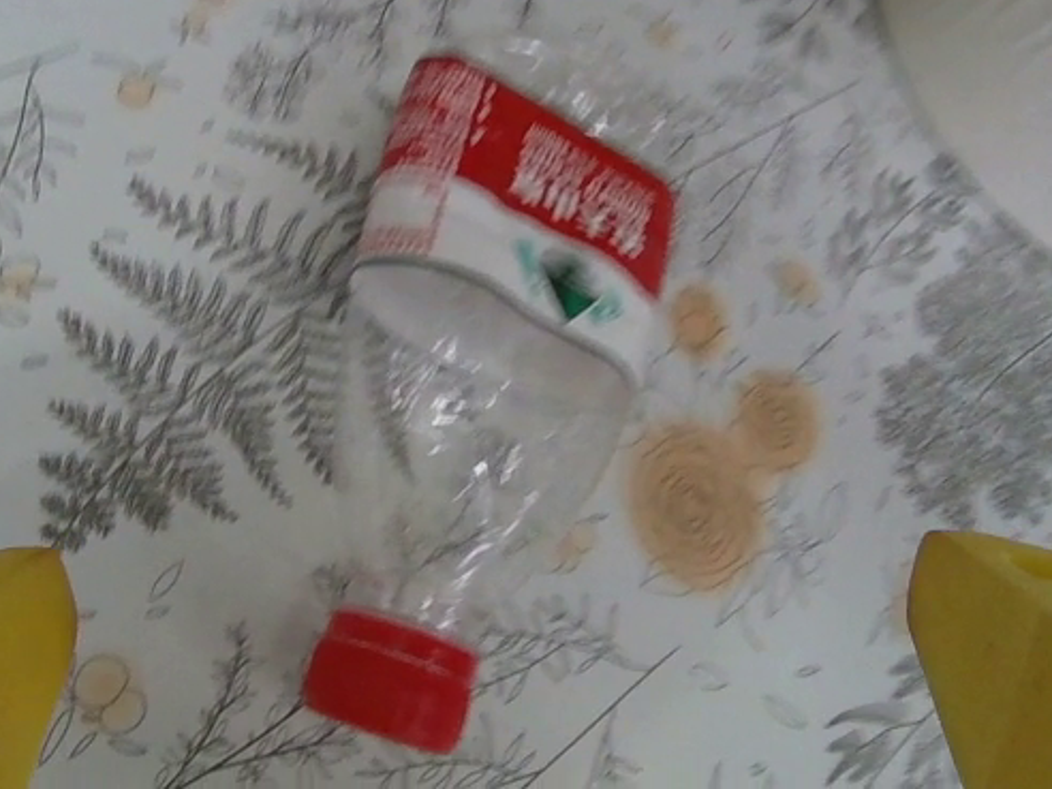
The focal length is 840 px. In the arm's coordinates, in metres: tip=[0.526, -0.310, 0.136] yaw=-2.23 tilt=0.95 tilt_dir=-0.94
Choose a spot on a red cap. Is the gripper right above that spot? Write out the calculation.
Red cap: at (383, 676)
Spot straight below the gripper: (343, 621)
Offset right in the picture ≈ 0.006 m
Offset up in the picture ≈ -0.009 m
Picture right, in the arm's axes = (cos(yaw), sin(yaw)) = (cos(-2.23), sin(-2.23)) = (-0.612, -0.790)
Picture up, in the arm's axes = (-sin(yaw), cos(yaw)) = (0.790, -0.612)
Move = offset right × picture right + offset up × picture up = 0.006 × (-0.612, -0.790) + (-0.009) × (0.790, -0.612) = (-0.011, 0.001) m
New position = tip + move = (0.526, -0.310) + (-0.011, 0.001) = (0.515, -0.309) m
Distance to move = √((-0.011)² + 0.001²) = 0.011 m
Lined up (within 0.02 m)? 0.011 < 0.02, so yes
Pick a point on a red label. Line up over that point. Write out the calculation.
Red label: at (469, 127)
Spot straight below the gripper: (343, 621)
Offset right in the picture ≈ 0.022 m
Offset up in the picture ≈ 0.112 m
Picture right, in the arm's axes = (cos(yaw), sin(yaw)) = (cos(-2.23), sin(-2.23)) = (-0.612, -0.790)
Picture up, in the arm's axes = (-sin(yaw), cos(yaw)) = (0.790, -0.612)
Move = offset right × picture right + offset up × picture up = 0.022 × (-0.612, -0.790) + 0.112 × (0.790, -0.612) = (0.075, -0.086) m
New position = tip + move = (0.526, -0.310) + (0.075, -0.086) = (0.601, -0.396) m
Distance to move = √(0.075² + (-0.086)²) = 0.114 m
Already lined up (within 0.02 m)? 0.114 ≥ 0.02, so no
